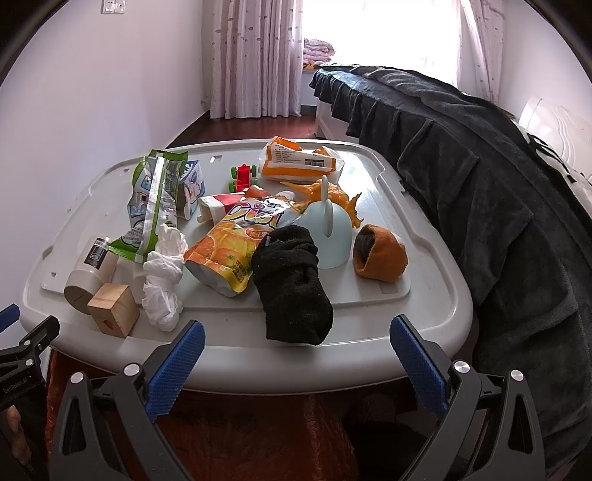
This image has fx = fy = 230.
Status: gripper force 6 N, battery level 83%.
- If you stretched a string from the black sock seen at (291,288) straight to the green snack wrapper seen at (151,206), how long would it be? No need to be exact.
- 6 inches
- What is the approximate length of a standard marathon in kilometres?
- About 42 kilometres
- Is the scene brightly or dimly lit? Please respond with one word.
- Brightly
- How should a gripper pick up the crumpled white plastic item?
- It should close gently around the bunched middle, as the thin plastic may shift or tear.
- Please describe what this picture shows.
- A gripper with blue pads is positioned before a pale table holding assorted packets, a wooden block, a black cloth item and other small objects, in a room with a window and curtains.
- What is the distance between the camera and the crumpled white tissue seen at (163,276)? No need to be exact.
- 6 inches
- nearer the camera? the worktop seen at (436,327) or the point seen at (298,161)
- the worktop
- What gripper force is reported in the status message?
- The reported gripper force is 6 N.
